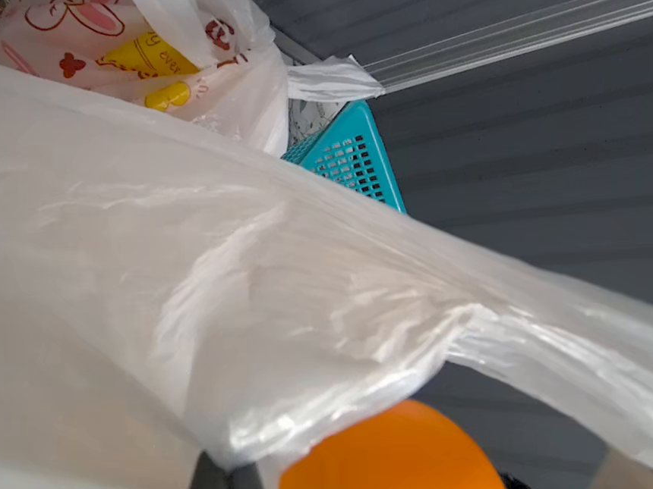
* **farther item, pixel (238,71) vs pixel (500,71):** Pixel (500,71)
* **depth to pixel (122,5):** 29.0 centimeters
* **pixel (316,39) depth (from camera):** 72.3 centimeters
* **pixel (623,21) depth from viewpoint:** 69.2 centimeters
* **camera depth of pixel (523,186):** 73.8 centimeters
* **pixel (425,54) depth value:** 78.4 centimeters
* **true distance pixel (500,71) to pixel (425,54):** 10.4 centimeters
